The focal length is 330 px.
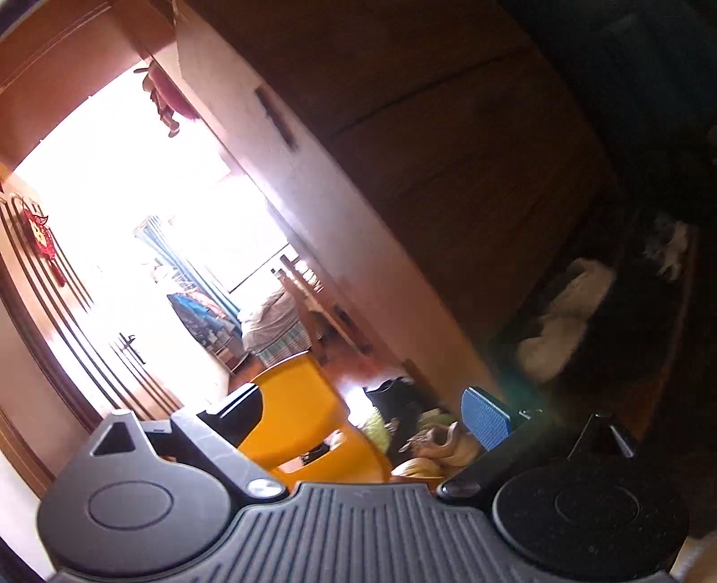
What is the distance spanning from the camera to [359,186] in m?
0.345

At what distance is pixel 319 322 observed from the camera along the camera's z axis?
7.846 feet

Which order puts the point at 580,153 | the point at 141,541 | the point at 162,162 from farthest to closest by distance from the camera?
the point at 162,162, the point at 580,153, the point at 141,541

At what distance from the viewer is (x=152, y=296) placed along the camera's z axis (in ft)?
11.331

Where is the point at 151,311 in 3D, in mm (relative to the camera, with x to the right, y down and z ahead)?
(-2277, -8, 3101)

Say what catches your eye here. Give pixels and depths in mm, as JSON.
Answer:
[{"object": "yellow plastic stool", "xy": [300, 425], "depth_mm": 627}]

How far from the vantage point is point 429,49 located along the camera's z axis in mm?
381

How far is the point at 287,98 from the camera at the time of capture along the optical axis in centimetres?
31.2

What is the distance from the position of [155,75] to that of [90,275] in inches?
47.96

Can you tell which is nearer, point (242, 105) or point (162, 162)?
point (242, 105)

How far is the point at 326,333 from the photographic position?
2.448 metres

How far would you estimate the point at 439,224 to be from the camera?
0.381 m

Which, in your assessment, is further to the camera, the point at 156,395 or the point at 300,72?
the point at 156,395

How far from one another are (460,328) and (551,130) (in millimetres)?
430

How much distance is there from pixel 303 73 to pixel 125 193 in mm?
4153

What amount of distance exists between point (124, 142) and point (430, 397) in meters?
3.839

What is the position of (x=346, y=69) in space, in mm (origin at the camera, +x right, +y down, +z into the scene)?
(-19, -302, 336)

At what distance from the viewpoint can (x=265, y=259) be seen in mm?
4246
